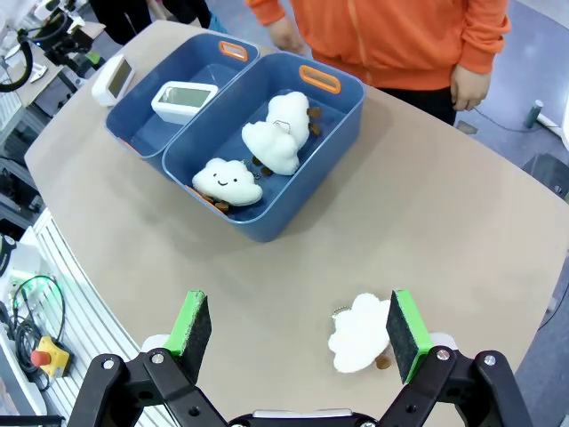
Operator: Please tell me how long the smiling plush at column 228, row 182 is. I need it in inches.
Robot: 4.0 in
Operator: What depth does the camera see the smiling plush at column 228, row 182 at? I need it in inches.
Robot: 17.9 in
